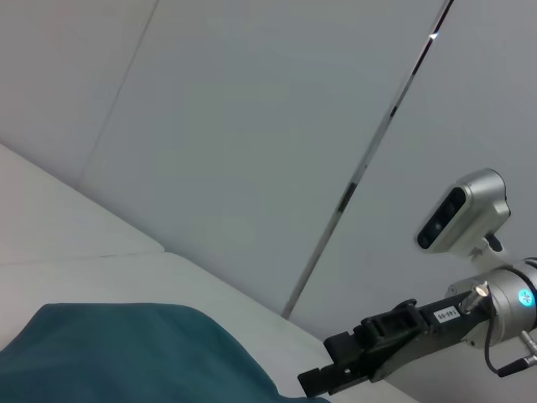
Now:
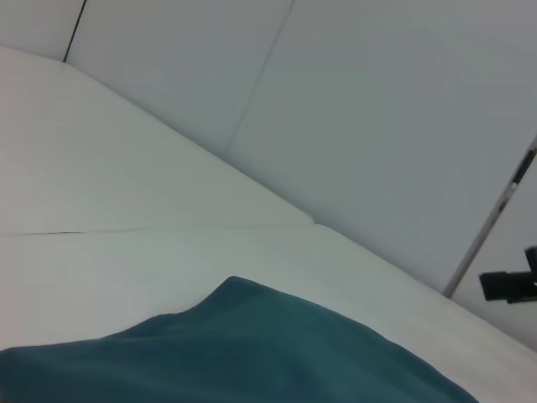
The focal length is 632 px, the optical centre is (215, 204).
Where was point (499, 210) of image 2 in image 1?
[329, 234]
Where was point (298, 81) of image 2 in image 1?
[148, 114]
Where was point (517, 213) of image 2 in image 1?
[342, 239]
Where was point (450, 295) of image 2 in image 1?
[287, 315]
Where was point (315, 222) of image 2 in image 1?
[166, 249]
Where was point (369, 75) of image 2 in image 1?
[214, 110]
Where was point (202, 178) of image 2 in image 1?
[51, 209]
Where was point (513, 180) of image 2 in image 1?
[338, 209]
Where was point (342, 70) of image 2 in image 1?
[189, 105]
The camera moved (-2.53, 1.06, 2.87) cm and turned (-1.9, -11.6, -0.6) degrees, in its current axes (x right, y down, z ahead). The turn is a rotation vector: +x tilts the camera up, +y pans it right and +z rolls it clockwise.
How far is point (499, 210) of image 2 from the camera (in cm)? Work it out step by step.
In image 1: (329, 234)
Lens distortion: small
Corrected for the turn = (329, 234) rotated by (1.9, 11.6, 0.6) degrees = (468, 216)
Parallax in x = 468 - 499 = -31 px
Pixels from centre = 468 - 215 = 253 px
Depth = (focal length × move right - pixels from centre × move ahead) / parallax = (632 × (-2.53) - 253 × 2.87) / (-31) = (-1598.96 - 726.11) / (-31) = -2325.07 / (-31) = 75.0 cm
